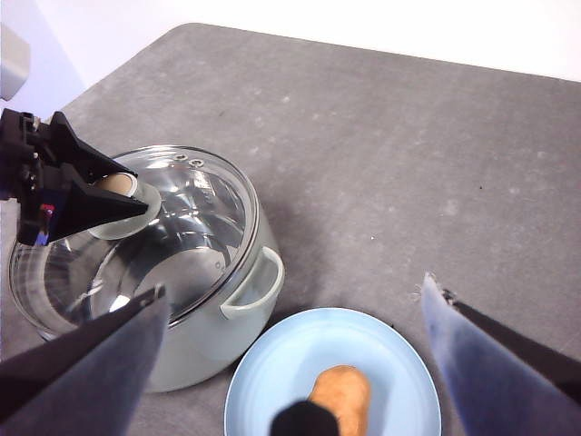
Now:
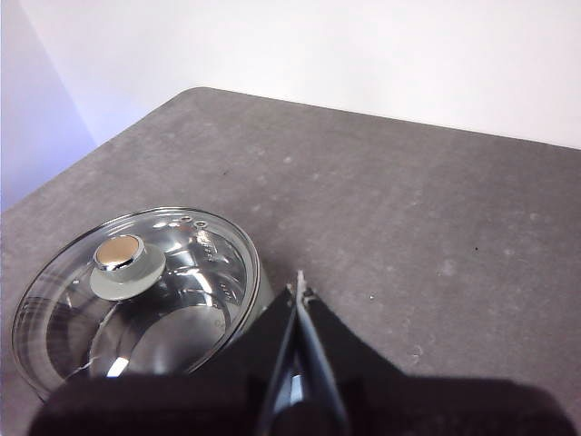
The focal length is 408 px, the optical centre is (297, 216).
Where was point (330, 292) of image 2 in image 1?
[331, 233]
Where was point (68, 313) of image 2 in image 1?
[67, 255]
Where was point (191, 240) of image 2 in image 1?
[188, 183]
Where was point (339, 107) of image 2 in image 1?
[339, 42]
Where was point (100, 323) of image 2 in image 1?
[100, 265]
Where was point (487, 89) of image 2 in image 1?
[498, 19]
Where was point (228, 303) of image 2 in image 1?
[227, 245]
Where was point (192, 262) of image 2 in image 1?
[189, 205]
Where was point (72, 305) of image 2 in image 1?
[71, 247]
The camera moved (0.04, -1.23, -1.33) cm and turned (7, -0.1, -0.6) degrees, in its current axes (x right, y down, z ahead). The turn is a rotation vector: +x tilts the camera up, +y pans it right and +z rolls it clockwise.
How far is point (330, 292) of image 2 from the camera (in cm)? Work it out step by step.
In image 1: (331, 233)
Lens distortion: small
Without the rotation = (331, 233) rotated by (-7, 0.1, 0.6) degrees = (332, 284)
Shift in y = 284 - 292 = -8 px, too small to triangulate
Estimated depth ≈ 54.5 cm
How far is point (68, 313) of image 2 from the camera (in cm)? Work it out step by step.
In image 1: (67, 255)
Lens distortion: small
Without the rotation = (67, 255) rotated by (-7, 0.1, 0.6) degrees = (63, 304)
Shift in y = 304 - 313 = -9 px, too small to triangulate
Estimated depth ≈ 44.5 cm
